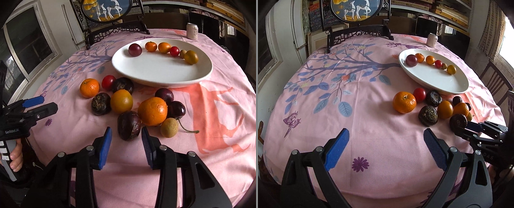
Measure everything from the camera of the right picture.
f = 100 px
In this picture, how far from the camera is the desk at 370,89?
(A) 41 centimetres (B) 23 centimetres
B
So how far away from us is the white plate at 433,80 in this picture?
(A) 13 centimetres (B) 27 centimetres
B
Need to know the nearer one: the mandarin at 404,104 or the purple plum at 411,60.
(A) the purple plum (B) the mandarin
B
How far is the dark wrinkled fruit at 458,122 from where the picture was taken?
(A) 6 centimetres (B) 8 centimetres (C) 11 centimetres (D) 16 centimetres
D
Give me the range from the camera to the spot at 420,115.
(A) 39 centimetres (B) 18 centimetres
B
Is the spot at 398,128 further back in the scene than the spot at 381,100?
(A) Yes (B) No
B
